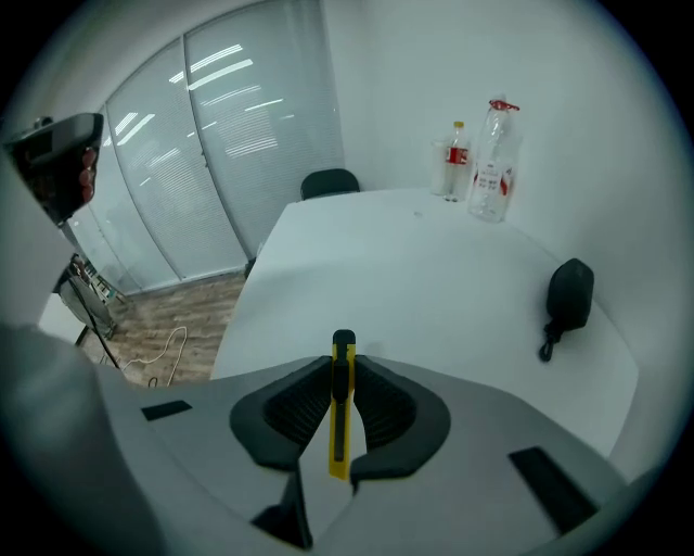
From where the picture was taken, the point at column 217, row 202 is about 1.188 m away.
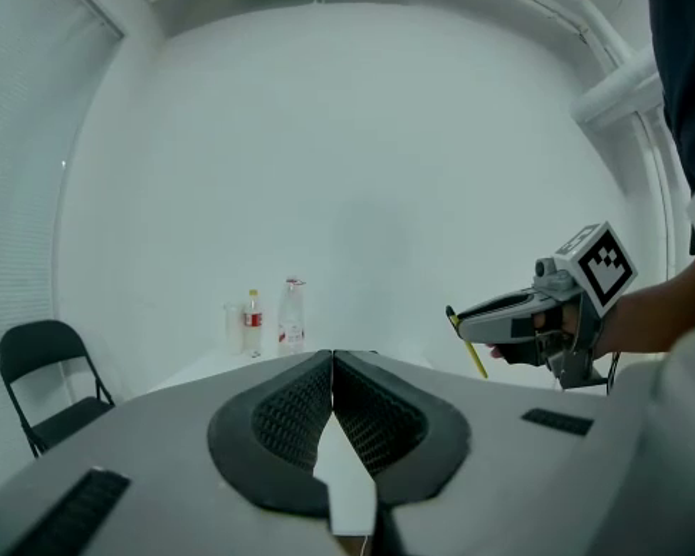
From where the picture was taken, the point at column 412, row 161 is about 0.762 m away.
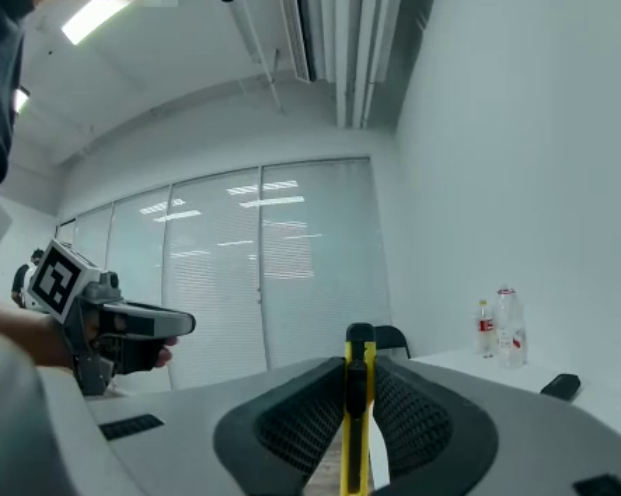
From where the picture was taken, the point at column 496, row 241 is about 0.627 m away.
